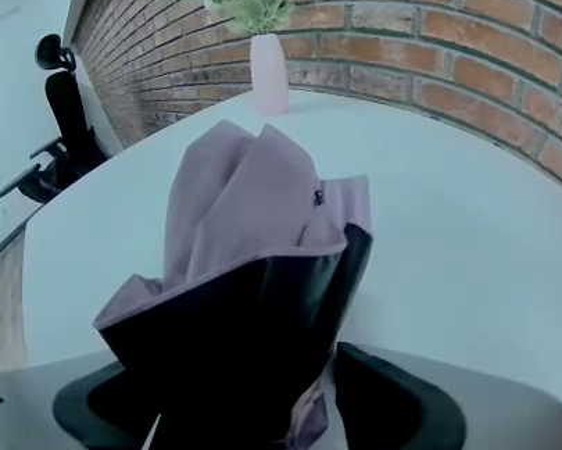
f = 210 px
Measured from the camera, the point at <328, 142> is 26.7 cm away.
The distance between the camera and the point at <145, 71> comes out to 77.4 cm.
In camera coordinates, the point at <121, 147> has a depth of 195.3 cm.
The estimated distance from the point at <145, 71> to the point at <121, 147> is 167.9 cm.
The distance between the lens and the point at <419, 121> is 32.1 cm.
The z-distance from the camera to the point at <408, 74> is 31.1 cm.
